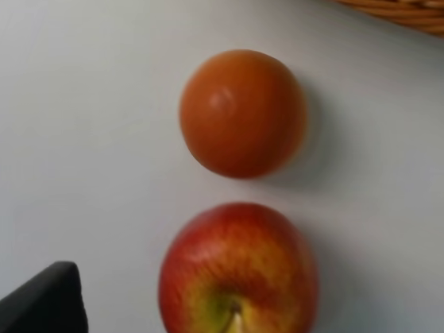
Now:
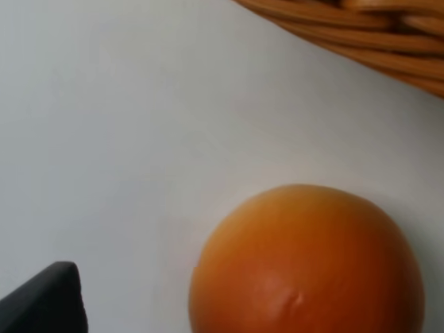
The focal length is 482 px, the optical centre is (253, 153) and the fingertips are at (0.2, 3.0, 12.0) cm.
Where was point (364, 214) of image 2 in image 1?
[269, 62]
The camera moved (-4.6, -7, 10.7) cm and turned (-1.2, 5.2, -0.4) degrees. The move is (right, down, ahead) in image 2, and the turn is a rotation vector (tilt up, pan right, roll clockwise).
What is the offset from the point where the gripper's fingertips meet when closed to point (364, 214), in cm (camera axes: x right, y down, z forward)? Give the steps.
Match in image 1: (269, 62)
Lens distortion: small
With the camera's turn undone = (269, 62) rotated by (1.2, -5.2, 0.4) degrees = (226, 51)
Parallax in y = 51 - 214 = -163 px
Pixels from centre = 51 - 153 = -102 px
Depth = (focal length * move down - pixels from centre * move ahead) / parallax = (482 * (-7) - (-102) * 10.7) / (-163) = (-3374 - (-1091.4)) / (-163) = -2282.6 / (-163) = 14.0 cm
Right of the camera = (x - centre x) * depth / focal length = (364 - 253) * 14.0 / 482 = 3.2 cm
Down from the camera = (y - centre y) * depth / focal length = (214 - 153) * 14.0 / 482 = 1.8 cm
From the fingertips = (right, down, depth) - fingertips = (3.2, 1.8, 14.0) - (0.2, 3.0, 12.0) = (3.0, -1.2, 2.0) cm
Is that point where the fingertips would close? no
